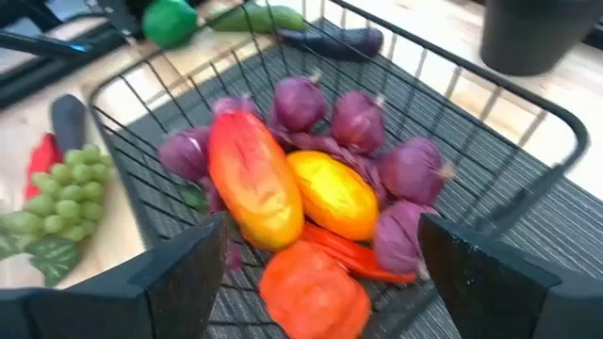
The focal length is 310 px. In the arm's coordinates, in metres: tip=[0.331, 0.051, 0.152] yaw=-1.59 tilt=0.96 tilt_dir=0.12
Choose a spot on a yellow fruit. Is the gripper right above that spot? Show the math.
Yellow fruit: pixel (335, 192)
Where the gripper would land: (349, 291)
Gap right in the picture: about -0.004 m
Gap up in the picture: about 0.073 m
Picture right, in the arm's axes = (cos(yaw), sin(yaw)) = (cos(-1.59), sin(-1.59)) = (-0.019, -1.000)
Picture up, in the arm's axes = (-sin(yaw), cos(yaw)) = (1.000, -0.019)
Move = gap right * picture right + gap up * picture up = -0.004 * (-0.019, -1.000) + 0.073 * (1.000, -0.019) = (0.073, 0.003) m
Goal = tip + move = (0.331, 0.051) + (0.073, 0.003) = (0.404, 0.054) m
Length of the move = sqrt(0.073^2 + 0.003^2) = 0.073 m
Lined up (within 0.02 m)? 0.073 >= 0.02, so no
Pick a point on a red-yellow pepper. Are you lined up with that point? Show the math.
Red-yellow pepper: pixel (251, 184)
Where the gripper would land: (349, 291)
Gap right in the picture: about -0.061 m
Gap up in the picture: about 0.068 m
Picture right, in the arm's axes = (cos(yaw), sin(yaw)) = (cos(-1.59), sin(-1.59)) = (-0.019, -1.000)
Picture up, in the arm's axes = (-sin(yaw), cos(yaw)) = (1.000, -0.019)
Move = gap right * picture right + gap up * picture up = -0.061 * (-0.019, -1.000) + 0.068 * (1.000, -0.019) = (0.069, 0.060) m
Goal = tip + move = (0.331, 0.051) + (0.069, 0.060) = (0.400, 0.111) m
Length of the move = sqrt(0.069^2 + 0.060^2) = 0.091 m
Lined up (within 0.02 m)? 0.091 >= 0.02, so no
